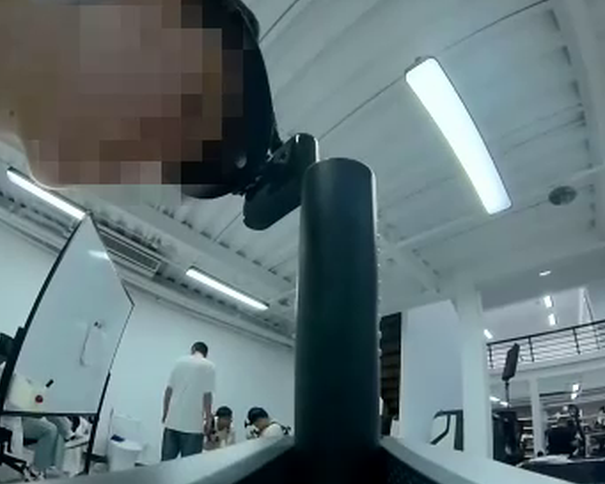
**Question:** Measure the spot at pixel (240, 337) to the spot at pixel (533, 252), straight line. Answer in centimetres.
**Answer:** 436.7

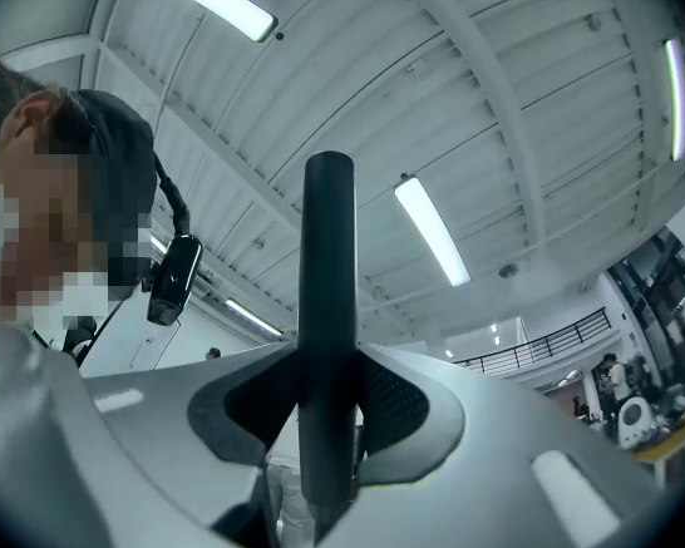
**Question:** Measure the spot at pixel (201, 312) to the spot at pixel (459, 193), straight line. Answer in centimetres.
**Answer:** 461.9

